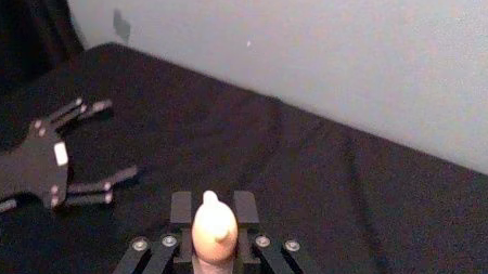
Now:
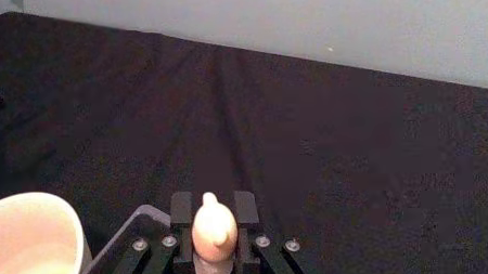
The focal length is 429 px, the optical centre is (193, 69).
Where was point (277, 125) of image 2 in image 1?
[433, 246]
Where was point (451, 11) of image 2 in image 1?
out of view
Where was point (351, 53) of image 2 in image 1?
out of view
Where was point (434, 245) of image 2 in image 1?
out of view
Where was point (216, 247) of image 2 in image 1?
moved
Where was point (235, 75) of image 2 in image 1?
[374, 168]
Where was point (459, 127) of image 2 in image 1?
out of view
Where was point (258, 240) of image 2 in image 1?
on the gripper
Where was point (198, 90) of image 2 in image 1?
[330, 179]
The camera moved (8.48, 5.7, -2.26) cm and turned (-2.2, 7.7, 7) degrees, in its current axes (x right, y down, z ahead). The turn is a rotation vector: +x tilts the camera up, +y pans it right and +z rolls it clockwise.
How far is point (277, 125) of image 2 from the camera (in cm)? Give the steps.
In image 1: (433, 246)
Lens distortion: small
Corrected for the turn = (433, 246) rotated by (2.2, -7.7, -7) degrees = (377, 192)
Disparity in x = 377 − 277 = 100 px
Pixels from centre = 377 − 193 = 184 px
Depth = (focal length × move right − pixels from centre × move ahead) ÷ disparity = (429 × 8.48 − 184 × (-2.26)) ÷ 100 = (3637.92 − (-415.84)) ÷ 100 = 4053.76 ÷ 100 = 40.5 cm
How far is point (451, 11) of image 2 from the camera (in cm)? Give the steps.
In image 1: out of view, so can't triangulate
Depth ≈ 34.6 cm
